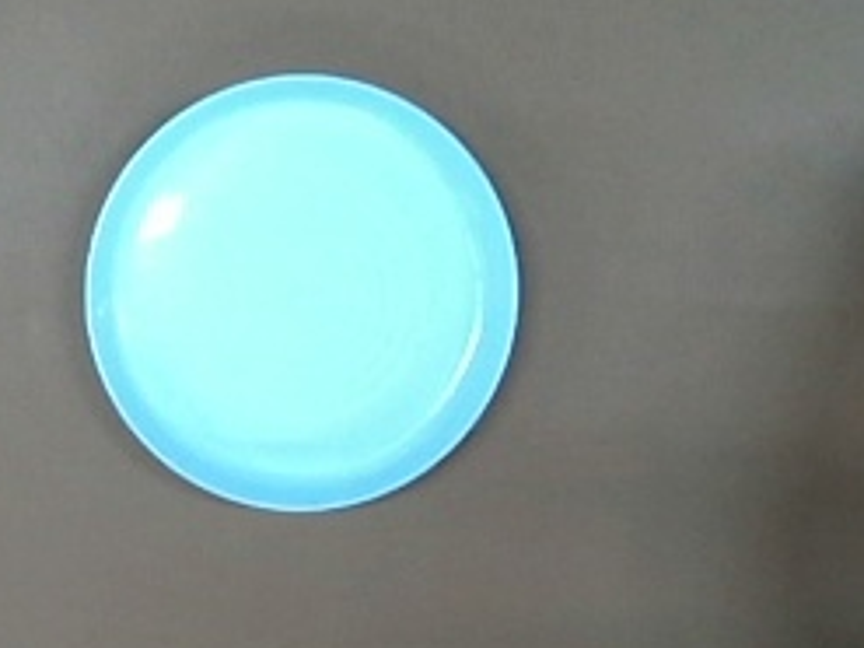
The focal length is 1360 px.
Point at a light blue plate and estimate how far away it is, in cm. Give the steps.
Pixel: (306, 264)
Edge pixels: (302, 75), (302, 509)
Span in the image = 509 − 75 = 434 px
Physical span ≈ 18.7 cm
Depth = focal length × physical span ÷ span in the image = 1360 × 18.7 ÷ 434 = 58.6 cm
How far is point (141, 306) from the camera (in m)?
0.595
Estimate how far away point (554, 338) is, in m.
0.601
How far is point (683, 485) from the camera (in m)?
0.609
